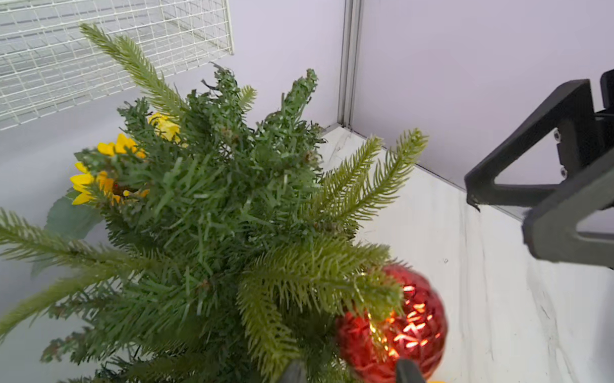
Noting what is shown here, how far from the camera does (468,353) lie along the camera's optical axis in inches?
18.16

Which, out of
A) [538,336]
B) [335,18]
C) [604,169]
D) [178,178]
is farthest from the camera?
[335,18]

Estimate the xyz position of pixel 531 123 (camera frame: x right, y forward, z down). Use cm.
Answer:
(12.1, 16.6, -3.4)

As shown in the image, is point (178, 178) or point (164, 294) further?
point (164, 294)

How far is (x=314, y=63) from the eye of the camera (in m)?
0.774

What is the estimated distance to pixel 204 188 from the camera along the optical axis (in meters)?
0.155

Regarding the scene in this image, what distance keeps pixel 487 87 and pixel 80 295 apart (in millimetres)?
692

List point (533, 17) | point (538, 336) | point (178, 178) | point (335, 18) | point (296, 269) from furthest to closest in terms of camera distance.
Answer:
point (335, 18) → point (533, 17) → point (538, 336) → point (296, 269) → point (178, 178)

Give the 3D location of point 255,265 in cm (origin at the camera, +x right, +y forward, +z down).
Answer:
(-2.9, 21.0, 4.1)

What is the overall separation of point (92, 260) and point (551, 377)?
552 millimetres

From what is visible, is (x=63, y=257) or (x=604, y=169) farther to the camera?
(x=63, y=257)

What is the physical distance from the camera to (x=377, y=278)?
0.140 meters

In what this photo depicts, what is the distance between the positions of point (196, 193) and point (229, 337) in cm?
13.4

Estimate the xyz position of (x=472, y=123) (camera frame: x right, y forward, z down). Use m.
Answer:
(0.359, 0.686, -0.139)

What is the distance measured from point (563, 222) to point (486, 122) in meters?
0.646

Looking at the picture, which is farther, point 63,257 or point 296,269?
point 63,257

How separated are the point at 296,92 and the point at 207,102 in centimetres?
4.7

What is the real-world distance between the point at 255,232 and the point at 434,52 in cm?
64.6

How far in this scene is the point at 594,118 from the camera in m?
0.160

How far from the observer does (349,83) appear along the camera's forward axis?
2.863 ft

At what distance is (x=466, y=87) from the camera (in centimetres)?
66.7

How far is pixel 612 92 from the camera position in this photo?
15.7cm

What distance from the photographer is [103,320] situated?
17.1 centimetres
